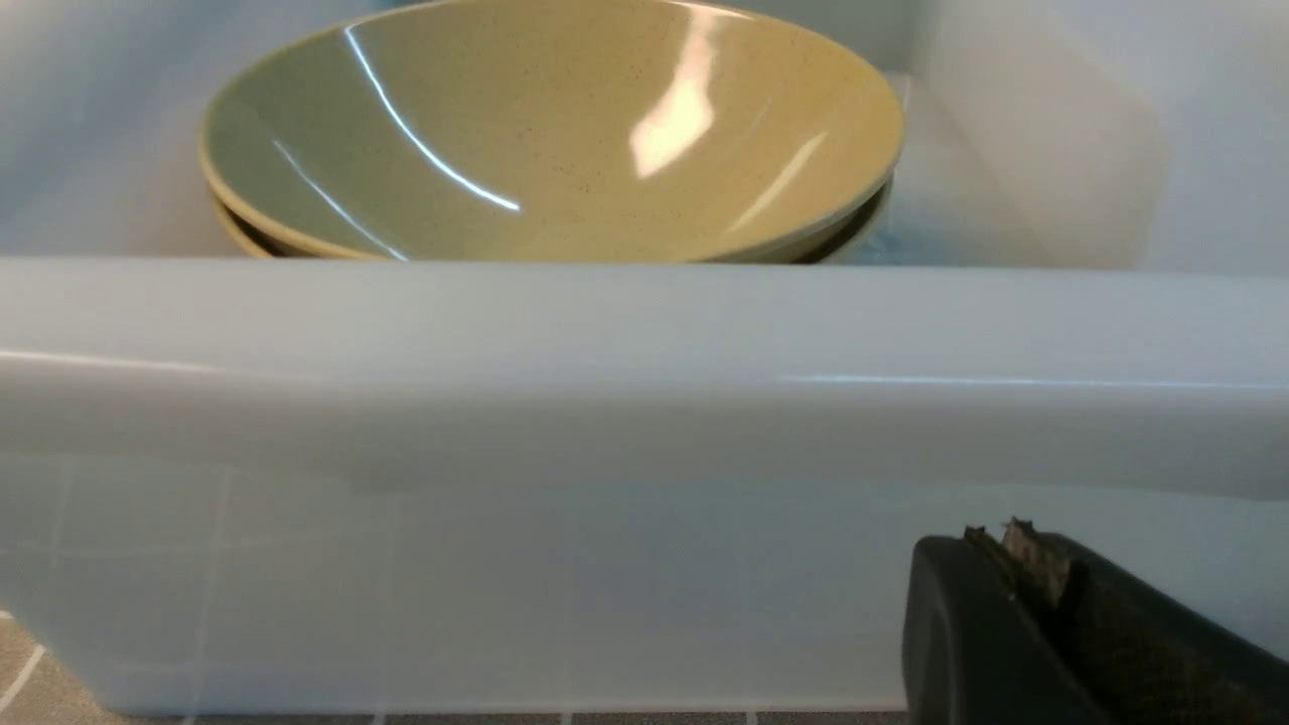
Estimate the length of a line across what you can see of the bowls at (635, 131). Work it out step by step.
Real size ≈ 21.6 cm
Edge pixels: (202, 131), (902, 131)
Size in pixels = 902 - 202 = 700 px
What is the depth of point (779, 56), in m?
0.357
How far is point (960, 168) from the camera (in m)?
0.496
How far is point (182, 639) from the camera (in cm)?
19.7
